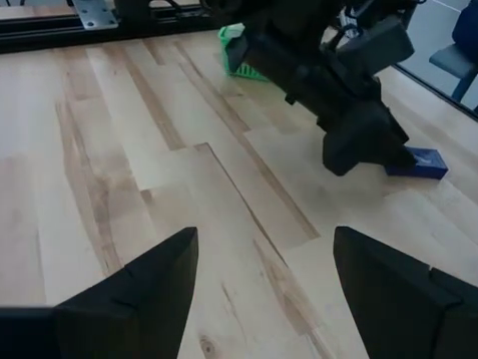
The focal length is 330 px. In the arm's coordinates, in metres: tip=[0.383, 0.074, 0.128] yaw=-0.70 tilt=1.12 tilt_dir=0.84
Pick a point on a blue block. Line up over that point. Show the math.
Blue block: pixel (431, 168)
Spot straight below the gripper: below the picture
Error right in the picture ≈ 0.204 m
Error up in the picture ≈ 0.188 m
Picture right, in the arm's axes = (cos(yaw), sin(yaw)) = (cos(-0.70), sin(-0.70)) = (0.765, -0.644)
Picture up, in the arm's axes = (-sin(yaw), cos(yaw)) = (0.644, 0.765)
Move = error right × picture right + error up × picture up = 0.204 × (0.765, -0.644) + 0.188 × (0.644, 0.765) = (0.277, 0.012) m
New position = tip + move = (0.383, 0.074) + (0.277, 0.012) = (0.660, 0.086) m
Distance to move = √(0.277² + 0.012²) = 0.277 m
Already lined up (within 0.02 m)? 0.277 ≥ 0.02, so no
